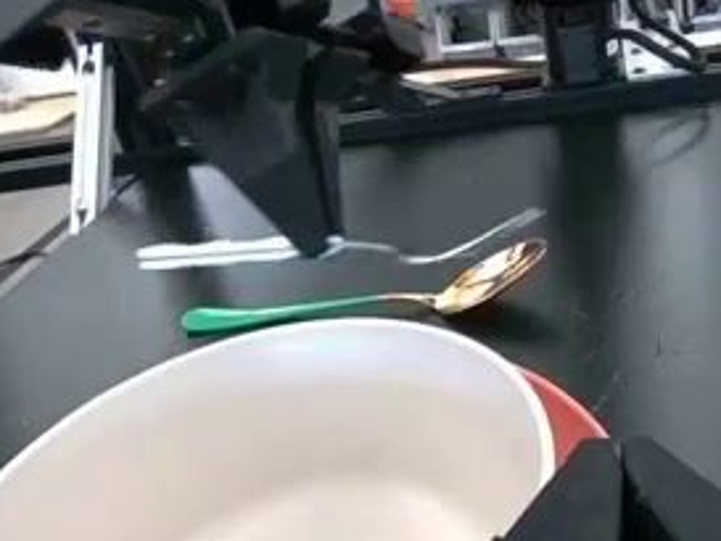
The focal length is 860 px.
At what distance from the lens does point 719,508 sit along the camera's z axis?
2.99 inches

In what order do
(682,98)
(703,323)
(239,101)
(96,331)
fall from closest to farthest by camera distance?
(239,101) → (703,323) → (96,331) → (682,98)

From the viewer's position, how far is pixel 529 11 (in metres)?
0.653

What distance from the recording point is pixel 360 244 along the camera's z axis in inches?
21.02

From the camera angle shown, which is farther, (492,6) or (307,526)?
(492,6)

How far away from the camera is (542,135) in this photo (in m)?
0.625

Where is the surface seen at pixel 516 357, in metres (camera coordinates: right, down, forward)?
(0.072, 0.040, 0.387)

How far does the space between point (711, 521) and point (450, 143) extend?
589 mm

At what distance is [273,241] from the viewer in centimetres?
55.4

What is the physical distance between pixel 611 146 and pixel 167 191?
1.092 ft

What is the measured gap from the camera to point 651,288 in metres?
0.410

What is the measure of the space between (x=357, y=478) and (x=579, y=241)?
0.724 feet

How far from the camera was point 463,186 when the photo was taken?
1.897 feet

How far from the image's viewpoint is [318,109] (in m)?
0.339

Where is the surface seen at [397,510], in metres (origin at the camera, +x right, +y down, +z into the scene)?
(0.013, 0.084, 0.300)

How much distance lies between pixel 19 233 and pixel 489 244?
114.25 inches

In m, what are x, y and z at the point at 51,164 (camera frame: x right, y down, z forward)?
(-0.249, -0.085, 0.776)

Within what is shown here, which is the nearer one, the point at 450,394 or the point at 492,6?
the point at 450,394

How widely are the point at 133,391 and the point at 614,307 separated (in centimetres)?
22.1

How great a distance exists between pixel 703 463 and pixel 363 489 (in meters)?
0.126

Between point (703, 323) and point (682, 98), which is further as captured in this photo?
point (682, 98)

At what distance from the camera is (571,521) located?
7.5cm

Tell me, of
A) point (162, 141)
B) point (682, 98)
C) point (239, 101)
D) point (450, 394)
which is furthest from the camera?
point (162, 141)
